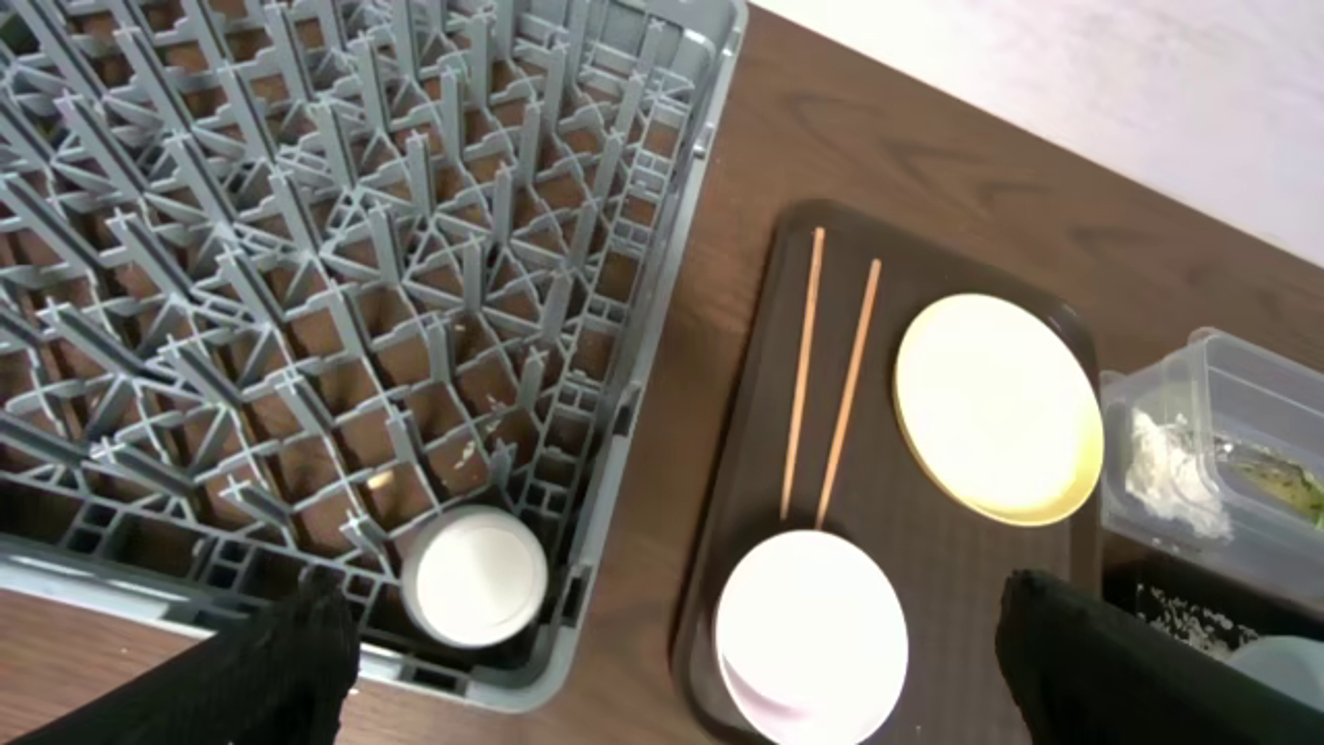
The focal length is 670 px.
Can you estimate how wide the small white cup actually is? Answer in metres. approx. 0.065 metres
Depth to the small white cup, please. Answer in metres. approx. 0.300 metres
